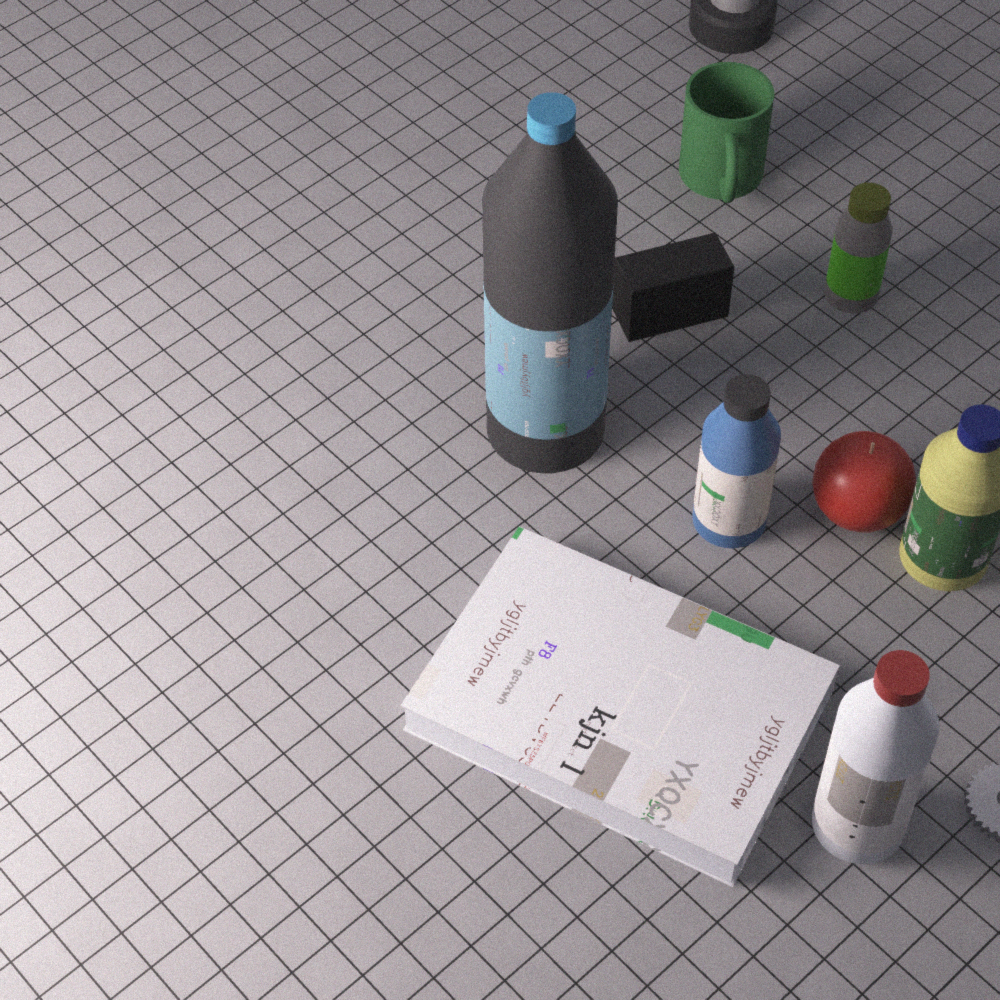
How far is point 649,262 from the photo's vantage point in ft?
4.840

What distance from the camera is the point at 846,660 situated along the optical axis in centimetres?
133.1

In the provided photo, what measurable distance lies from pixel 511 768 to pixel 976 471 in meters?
0.358

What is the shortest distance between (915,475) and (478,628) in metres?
0.327

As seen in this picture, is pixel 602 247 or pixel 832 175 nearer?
pixel 602 247

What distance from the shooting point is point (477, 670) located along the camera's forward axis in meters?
1.290

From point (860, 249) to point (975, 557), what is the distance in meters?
0.266

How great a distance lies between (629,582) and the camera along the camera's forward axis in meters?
1.331

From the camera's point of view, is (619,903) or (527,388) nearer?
(619,903)

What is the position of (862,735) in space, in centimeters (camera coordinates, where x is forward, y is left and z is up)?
(113.8, -21.0, -13.7)

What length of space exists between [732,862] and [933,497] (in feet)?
0.927

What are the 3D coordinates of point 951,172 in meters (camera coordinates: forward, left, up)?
(1.612, -0.371, 0.269)

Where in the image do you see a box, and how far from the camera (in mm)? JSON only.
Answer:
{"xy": [672, 287], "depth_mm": 1468}

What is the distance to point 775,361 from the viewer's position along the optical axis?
149.1cm

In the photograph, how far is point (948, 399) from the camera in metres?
1.467

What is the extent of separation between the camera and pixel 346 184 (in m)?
1.609

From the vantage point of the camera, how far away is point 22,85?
5.524 ft
